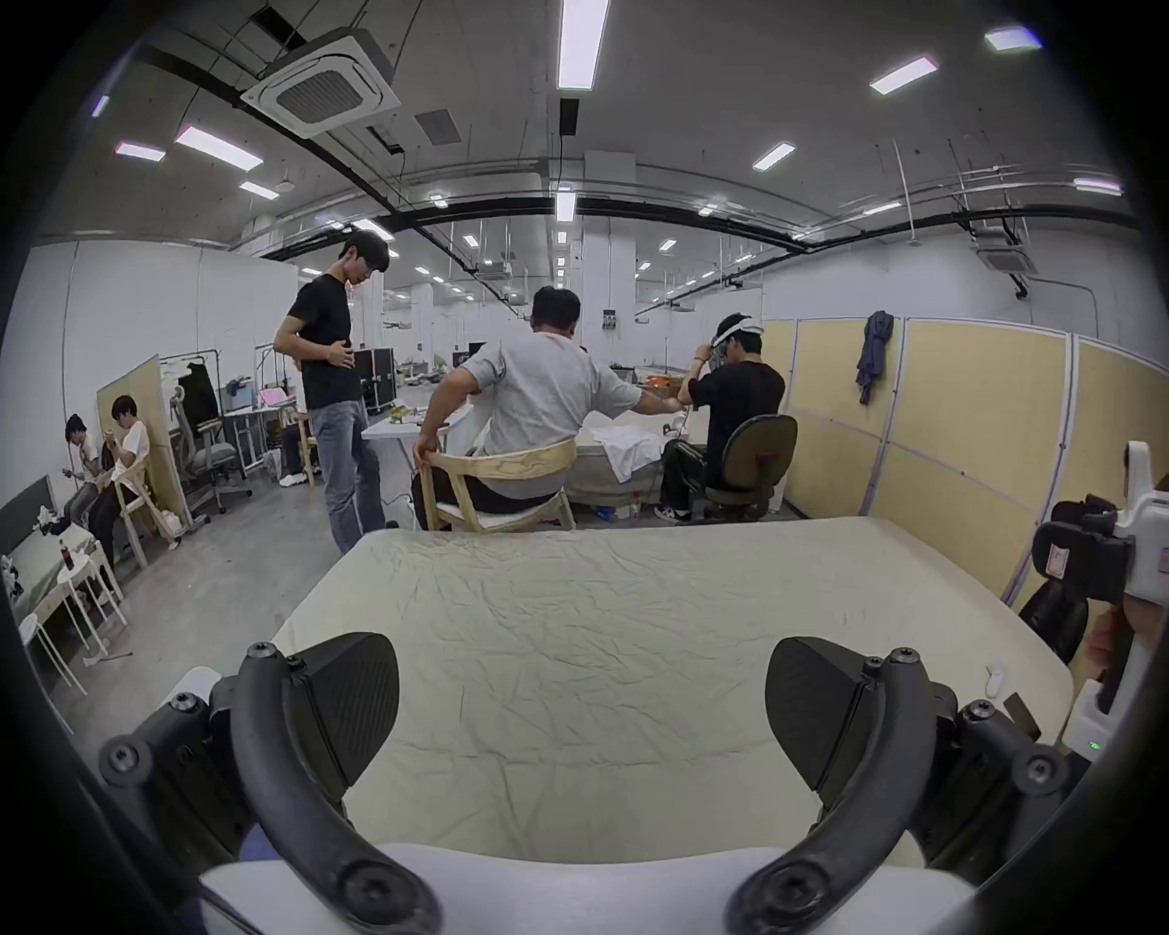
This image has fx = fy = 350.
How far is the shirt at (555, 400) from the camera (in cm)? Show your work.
Real size ≈ 38.5 cm
Edges: (542, 331), (563, 441)
Size in the image = √((563 − 542)² + (441 − 331)²) = 112 px
Depth = focal length × real size ÷ size in the image = 350 × 38.5 ÷ 112 = 120.3 cm
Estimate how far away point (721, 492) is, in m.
1.599
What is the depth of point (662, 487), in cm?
209.8
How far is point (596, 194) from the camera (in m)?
5.130
